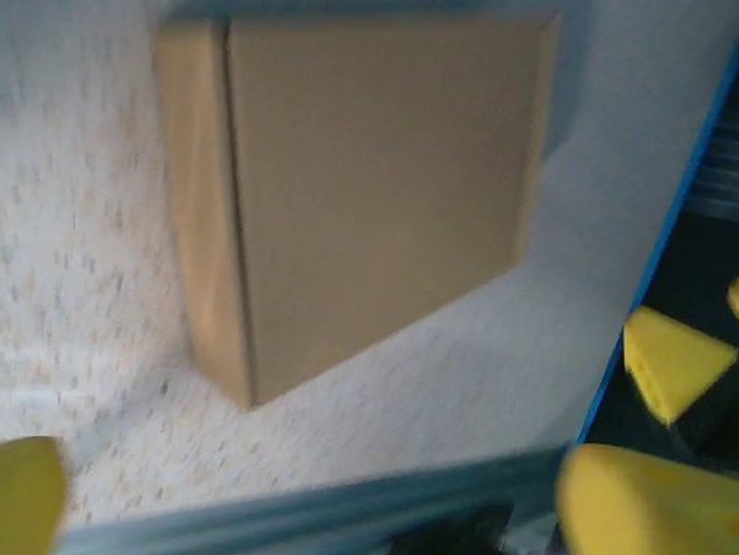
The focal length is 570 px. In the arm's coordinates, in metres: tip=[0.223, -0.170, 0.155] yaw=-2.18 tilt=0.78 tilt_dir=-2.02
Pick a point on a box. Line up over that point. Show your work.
Box: pixel (380, 194)
Where the gripper would land: (27, 262)
Offset right in the image ≈ 0.125 m
Offset up in the image ≈ 0.010 m
Image right, in the arm's axes = (cos(yaw), sin(yaw)) = (cos(-2.18), sin(-2.18)) = (-0.572, -0.820)
Image up, in the arm's axes = (-sin(yaw), cos(yaw)) = (0.820, -0.572)
Move = offset right * image right + offset up * image up = 0.125 * (-0.572, -0.820) + 0.010 * (0.820, -0.572) = (-0.063, -0.108) m
Goal = tip + move = (0.223, -0.170) + (-0.063, -0.108) = (0.160, -0.278) m
Distance to move = sqrt((-0.063)^2 + (-0.108)^2) = 0.125 m
Lined up before moving (within 0.02 m)? 0.125 >= 0.02, so no
